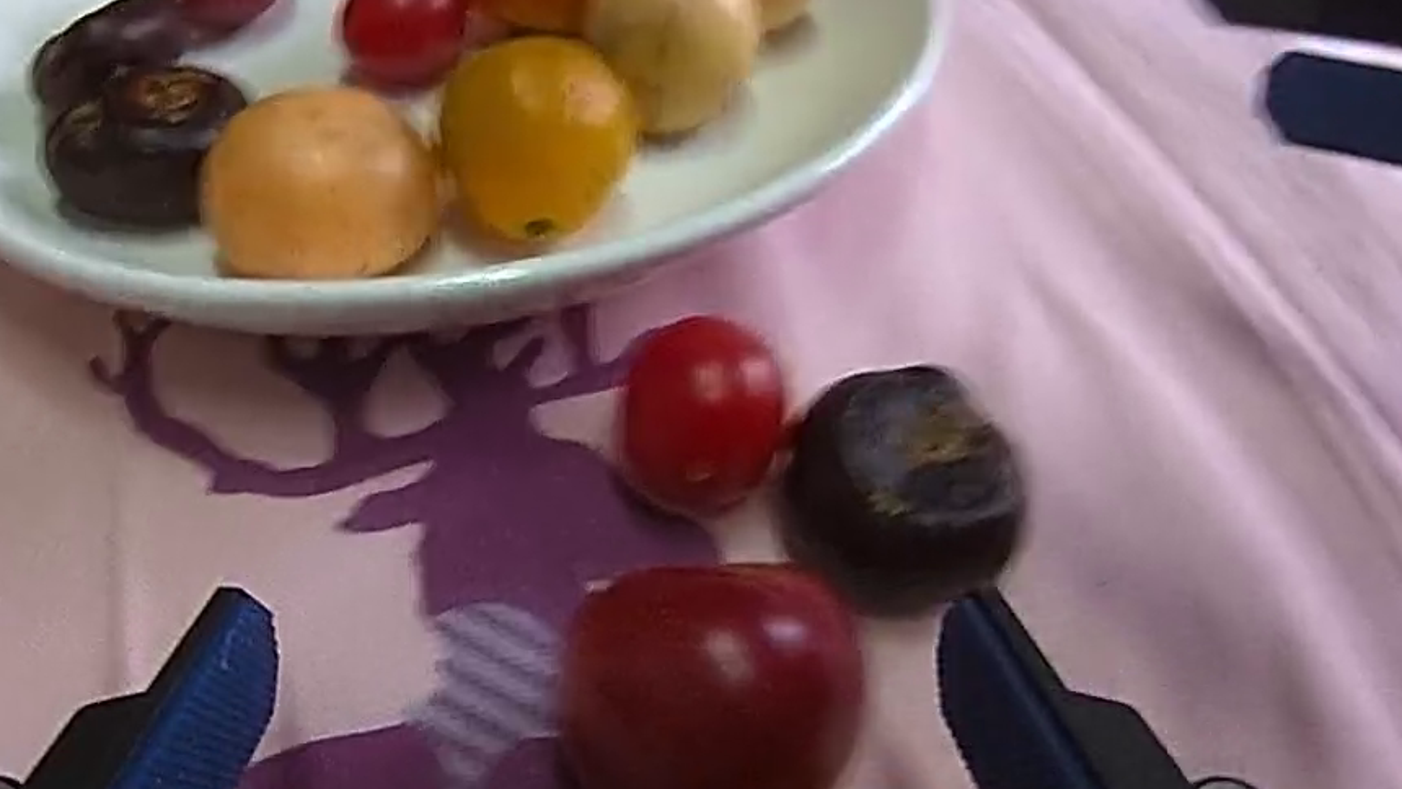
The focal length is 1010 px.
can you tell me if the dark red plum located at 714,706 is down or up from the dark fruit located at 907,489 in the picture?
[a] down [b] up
a
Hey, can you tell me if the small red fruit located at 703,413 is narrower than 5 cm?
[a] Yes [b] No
a
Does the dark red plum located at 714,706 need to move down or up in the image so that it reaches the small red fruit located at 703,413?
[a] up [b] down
a
